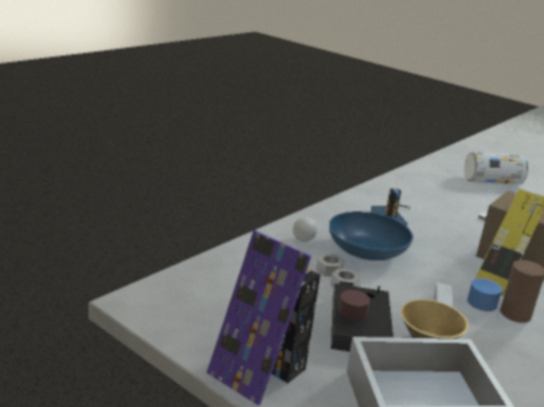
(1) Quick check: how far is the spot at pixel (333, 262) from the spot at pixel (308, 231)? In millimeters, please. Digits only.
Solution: 79
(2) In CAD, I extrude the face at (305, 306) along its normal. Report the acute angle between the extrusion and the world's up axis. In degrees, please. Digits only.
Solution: 90
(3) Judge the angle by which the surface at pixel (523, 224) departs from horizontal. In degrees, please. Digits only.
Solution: 46
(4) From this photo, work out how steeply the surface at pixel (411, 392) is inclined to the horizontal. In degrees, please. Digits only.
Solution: 0
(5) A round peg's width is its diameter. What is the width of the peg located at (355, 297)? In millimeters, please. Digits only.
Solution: 40
